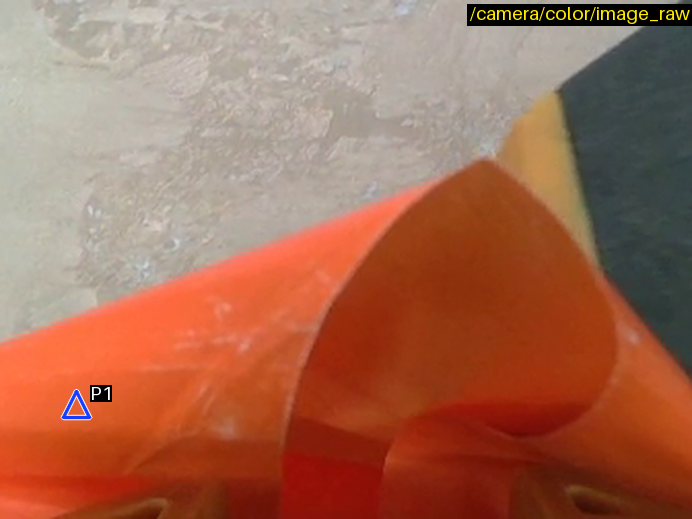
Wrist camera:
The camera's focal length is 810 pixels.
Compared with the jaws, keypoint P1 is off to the left.
